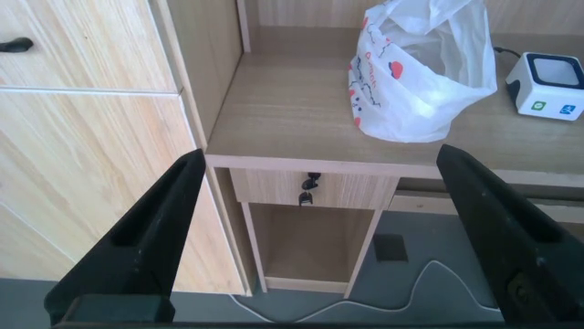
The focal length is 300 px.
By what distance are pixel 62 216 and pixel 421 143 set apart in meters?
0.72

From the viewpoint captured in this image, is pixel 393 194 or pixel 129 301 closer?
pixel 129 301

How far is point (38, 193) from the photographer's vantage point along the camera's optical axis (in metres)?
0.56

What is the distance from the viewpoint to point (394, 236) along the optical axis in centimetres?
111.2

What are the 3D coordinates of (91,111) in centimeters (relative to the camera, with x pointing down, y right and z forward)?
(-8.8, -27.9, 41.1)

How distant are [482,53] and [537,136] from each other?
168mm

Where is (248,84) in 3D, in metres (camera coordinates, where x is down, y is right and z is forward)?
(-0.174, -0.086, 0.580)

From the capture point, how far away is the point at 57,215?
0.62m

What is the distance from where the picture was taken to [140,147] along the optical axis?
0.46 meters

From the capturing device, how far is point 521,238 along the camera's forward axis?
0.263ft

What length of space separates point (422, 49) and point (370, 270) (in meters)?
0.74

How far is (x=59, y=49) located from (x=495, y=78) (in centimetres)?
60.0

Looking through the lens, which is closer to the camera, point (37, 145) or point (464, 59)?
point (37, 145)

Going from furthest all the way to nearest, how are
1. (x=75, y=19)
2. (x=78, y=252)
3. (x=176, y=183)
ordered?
(x=78, y=252) > (x=75, y=19) > (x=176, y=183)

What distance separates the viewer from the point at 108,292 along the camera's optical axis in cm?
6.8

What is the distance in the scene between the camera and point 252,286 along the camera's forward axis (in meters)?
0.93

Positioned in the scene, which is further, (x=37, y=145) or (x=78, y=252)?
(x=78, y=252)

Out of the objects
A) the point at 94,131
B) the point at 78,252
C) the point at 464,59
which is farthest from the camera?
the point at 78,252

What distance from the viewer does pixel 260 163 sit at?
467mm

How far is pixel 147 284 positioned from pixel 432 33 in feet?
2.15

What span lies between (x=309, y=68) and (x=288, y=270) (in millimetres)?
603

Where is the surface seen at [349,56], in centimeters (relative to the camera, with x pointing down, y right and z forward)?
(-25.7, 12.4, 64.8)

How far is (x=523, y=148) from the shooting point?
0.48 meters
